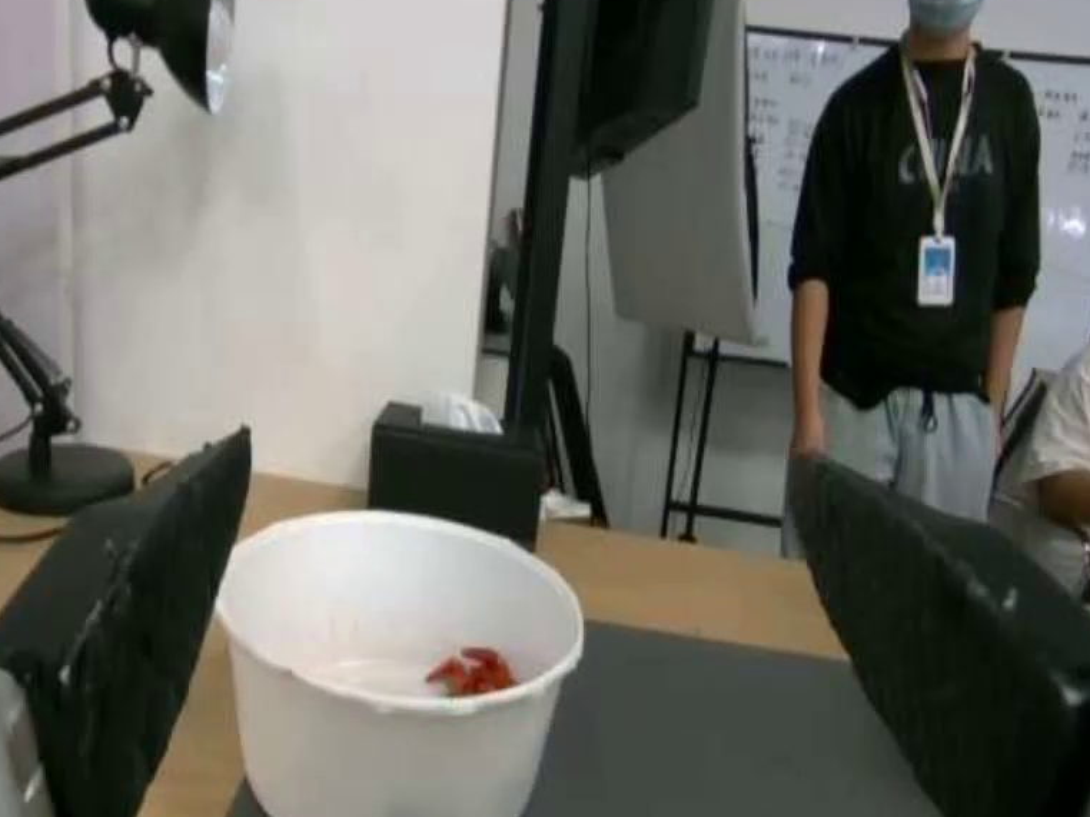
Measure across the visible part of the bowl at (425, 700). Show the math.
Actual size ≈ 18.2 cm
Opposite edges: (231, 645), (546, 735)
Size in the image = √((546 - 231)² + (735 - 645)²) = 328 px
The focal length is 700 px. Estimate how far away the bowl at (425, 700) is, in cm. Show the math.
Depth = focal length × actual size / size in the image = 700 × 18.2 / 328 = 38.8 cm
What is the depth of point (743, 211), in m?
1.704
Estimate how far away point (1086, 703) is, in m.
0.073
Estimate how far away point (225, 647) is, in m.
0.572
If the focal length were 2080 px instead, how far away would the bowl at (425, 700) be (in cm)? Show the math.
Depth = focal length × actual size / size in the image = 2080 × 18.2 / 328 = 115.4 cm
